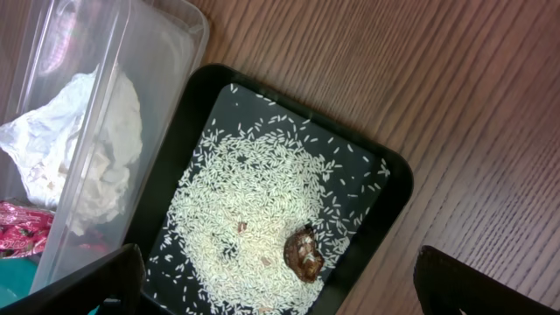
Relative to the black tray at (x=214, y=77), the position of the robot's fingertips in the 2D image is lower.
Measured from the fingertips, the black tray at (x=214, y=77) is 18.4 centimeters away.
